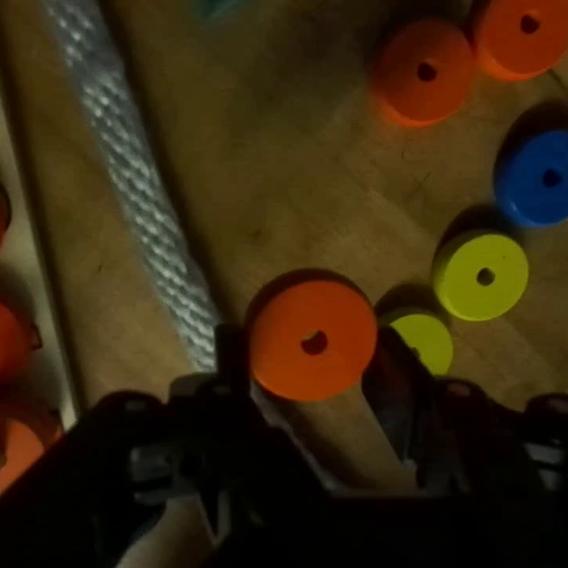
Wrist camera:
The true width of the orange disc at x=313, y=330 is 3.5cm.
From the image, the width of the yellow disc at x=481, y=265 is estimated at 3.6cm.
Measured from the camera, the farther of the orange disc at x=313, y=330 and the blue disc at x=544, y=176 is the blue disc.
